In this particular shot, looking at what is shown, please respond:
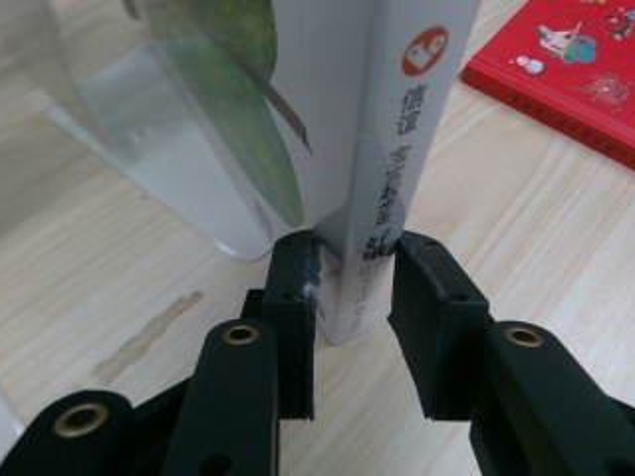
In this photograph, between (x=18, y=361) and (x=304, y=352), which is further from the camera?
(x=18, y=361)

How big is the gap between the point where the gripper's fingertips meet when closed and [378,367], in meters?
0.054

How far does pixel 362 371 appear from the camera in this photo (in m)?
0.148

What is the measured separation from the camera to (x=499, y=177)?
0.190 metres

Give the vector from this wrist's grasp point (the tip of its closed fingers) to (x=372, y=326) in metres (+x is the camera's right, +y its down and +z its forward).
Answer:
(0.009, 0.025, 0.041)

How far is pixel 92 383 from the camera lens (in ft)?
0.473

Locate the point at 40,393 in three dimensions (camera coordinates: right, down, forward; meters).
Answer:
(-0.093, 0.052, 0.142)

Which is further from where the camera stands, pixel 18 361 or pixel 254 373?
pixel 18 361

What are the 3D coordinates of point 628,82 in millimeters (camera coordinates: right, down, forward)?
(151, -76, 207)

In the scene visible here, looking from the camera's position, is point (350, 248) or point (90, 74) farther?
point (90, 74)

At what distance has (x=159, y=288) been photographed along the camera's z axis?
6.37 inches

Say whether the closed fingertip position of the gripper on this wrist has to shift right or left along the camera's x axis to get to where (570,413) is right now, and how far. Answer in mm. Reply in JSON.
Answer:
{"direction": "right", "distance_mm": 21}

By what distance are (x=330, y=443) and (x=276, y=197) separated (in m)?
0.080

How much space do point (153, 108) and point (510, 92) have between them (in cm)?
17.3

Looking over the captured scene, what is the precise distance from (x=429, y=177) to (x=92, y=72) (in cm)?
17.7

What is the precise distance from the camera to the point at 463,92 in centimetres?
21.7

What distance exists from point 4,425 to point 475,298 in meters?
0.150

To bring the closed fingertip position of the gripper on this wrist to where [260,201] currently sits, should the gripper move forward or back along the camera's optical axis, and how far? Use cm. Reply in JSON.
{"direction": "forward", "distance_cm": 4.5}

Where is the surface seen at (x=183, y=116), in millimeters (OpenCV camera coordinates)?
(-64, -58, 204)

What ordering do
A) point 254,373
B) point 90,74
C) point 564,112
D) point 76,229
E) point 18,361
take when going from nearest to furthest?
point 254,373
point 18,361
point 76,229
point 564,112
point 90,74

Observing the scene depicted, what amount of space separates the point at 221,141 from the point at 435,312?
13.2 centimetres

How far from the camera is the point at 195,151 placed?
0.634 feet

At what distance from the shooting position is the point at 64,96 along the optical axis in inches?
7.89

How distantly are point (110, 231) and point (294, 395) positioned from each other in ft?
0.425

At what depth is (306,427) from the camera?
139 mm

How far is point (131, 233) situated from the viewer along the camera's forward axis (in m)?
0.173

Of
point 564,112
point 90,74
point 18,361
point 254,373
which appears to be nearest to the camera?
point 254,373
